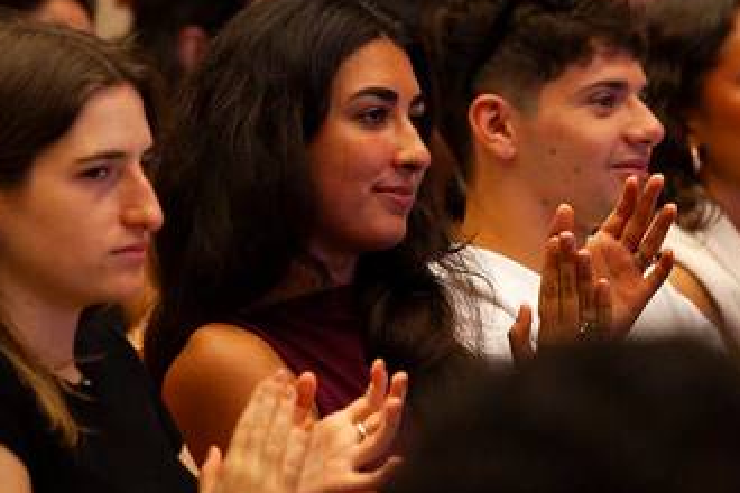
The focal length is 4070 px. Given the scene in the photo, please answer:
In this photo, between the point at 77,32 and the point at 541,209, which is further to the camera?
the point at 541,209

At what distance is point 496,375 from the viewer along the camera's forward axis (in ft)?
8.74

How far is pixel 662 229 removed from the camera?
204 inches

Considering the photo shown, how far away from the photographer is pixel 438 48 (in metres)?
6.10

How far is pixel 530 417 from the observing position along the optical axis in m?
2.52

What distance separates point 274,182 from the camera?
511 cm

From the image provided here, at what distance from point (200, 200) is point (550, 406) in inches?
104

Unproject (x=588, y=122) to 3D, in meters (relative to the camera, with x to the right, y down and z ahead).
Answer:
(0.32, -0.18, 5.88)

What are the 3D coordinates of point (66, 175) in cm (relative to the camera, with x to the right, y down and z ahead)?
(-33, -8, 447)

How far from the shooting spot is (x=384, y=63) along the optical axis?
17.3 ft

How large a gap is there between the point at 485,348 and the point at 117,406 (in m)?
1.00

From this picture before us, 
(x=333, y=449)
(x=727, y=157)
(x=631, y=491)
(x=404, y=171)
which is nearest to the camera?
(x=631, y=491)

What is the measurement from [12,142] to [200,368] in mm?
591

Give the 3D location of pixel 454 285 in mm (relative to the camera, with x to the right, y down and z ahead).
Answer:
(114, 53, 5529)

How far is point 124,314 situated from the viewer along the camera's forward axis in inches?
231

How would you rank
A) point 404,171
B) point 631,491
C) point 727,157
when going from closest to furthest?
point 631,491 → point 404,171 → point 727,157

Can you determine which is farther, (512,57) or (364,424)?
(512,57)

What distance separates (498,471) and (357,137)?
2.73 meters

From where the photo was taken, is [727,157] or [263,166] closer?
[263,166]

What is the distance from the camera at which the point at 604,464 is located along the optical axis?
8.10 feet

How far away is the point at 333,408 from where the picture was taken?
5.02 m

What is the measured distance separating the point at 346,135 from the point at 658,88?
1485mm

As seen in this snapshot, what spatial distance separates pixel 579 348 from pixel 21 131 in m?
1.90
